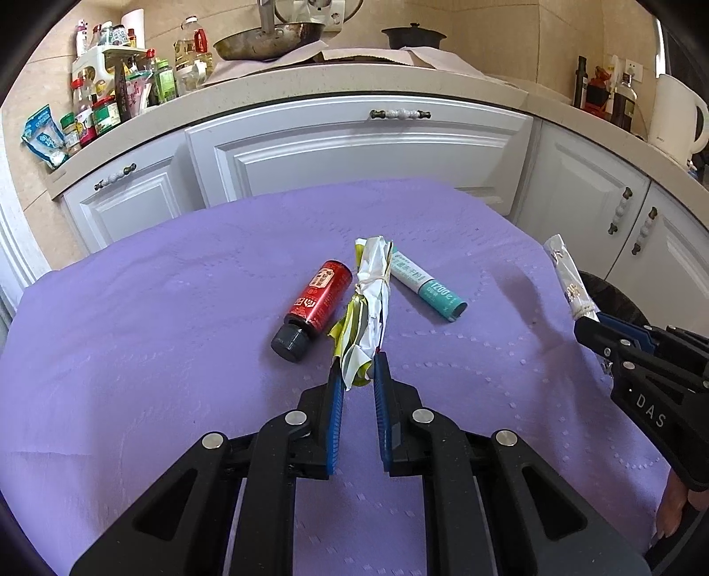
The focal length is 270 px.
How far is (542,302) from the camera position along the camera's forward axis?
0.588ft

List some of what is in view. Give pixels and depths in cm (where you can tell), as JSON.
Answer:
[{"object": "teal-and-white tube", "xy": [428, 286], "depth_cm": 18.1}, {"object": "rolled white-and-yellow wrapper", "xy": [370, 306], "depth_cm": 12.5}, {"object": "black cap", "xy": [292, 343], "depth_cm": 14.8}, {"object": "kettle", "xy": [674, 115]}, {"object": "purple cloth", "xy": [177, 310], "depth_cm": 18.3}]

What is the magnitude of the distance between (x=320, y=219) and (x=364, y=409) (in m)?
0.192

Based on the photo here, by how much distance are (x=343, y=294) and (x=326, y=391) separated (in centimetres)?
9.8

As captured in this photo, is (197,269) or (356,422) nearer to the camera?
(356,422)

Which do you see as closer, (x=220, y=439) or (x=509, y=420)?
(x=220, y=439)

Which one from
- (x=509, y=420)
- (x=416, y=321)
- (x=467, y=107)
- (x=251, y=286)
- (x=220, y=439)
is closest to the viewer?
(x=220, y=439)

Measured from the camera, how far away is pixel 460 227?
251 millimetres

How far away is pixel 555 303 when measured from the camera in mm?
178

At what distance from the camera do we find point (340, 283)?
177 mm

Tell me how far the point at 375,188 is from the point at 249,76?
0.331 m

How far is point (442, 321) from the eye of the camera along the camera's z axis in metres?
0.173

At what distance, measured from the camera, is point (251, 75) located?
329 millimetres

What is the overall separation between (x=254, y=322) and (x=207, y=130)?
0.396 metres

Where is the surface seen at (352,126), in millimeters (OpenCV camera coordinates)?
(-10, -314, 427)

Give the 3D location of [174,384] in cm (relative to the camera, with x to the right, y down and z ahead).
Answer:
(-11.8, 5.6, 13.9)

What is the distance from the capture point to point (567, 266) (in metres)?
0.151

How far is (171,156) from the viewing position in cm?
38.3
